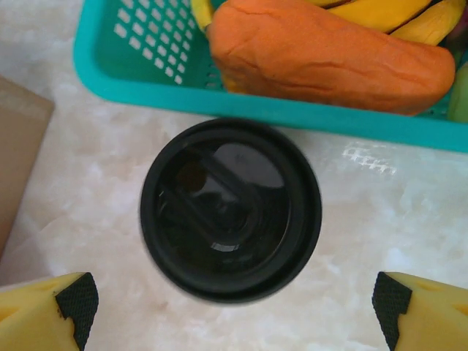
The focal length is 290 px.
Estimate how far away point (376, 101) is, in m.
0.164
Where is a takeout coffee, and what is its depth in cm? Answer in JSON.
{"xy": [231, 230], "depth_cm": 12.4}
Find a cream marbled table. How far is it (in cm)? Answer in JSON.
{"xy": [379, 212], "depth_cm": 22.7}
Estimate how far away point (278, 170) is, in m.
0.123
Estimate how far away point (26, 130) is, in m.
0.265
